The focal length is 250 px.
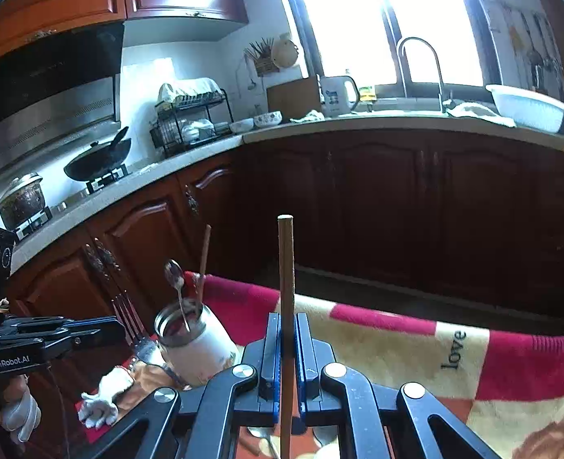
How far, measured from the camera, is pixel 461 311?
0.841 metres

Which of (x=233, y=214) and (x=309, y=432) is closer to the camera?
(x=309, y=432)

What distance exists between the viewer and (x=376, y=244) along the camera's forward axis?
3.343ft

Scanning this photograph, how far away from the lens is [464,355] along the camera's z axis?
0.238 meters

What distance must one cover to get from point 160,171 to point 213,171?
0.891 feet

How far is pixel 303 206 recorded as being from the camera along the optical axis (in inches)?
45.22

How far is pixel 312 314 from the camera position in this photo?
0.375 metres

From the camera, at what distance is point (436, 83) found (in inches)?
39.39

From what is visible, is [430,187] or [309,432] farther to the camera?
[430,187]

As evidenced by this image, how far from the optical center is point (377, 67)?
3.887 ft

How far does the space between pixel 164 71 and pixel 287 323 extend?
1755mm

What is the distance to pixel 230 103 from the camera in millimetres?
1721

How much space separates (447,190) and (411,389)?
0.880m

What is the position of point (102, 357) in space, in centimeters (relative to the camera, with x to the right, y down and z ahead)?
(-66.5, 45.0, 66.5)

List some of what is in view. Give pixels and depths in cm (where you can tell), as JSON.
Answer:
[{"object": "white glove", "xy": [19, 415]}, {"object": "brown wooden chopstick", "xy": [286, 278], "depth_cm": 9.7}]

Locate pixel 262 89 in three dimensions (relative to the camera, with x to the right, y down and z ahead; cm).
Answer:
(-13.1, -97.0, 155.6)

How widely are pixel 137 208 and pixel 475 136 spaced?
1153 millimetres

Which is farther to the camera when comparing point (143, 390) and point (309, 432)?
point (143, 390)
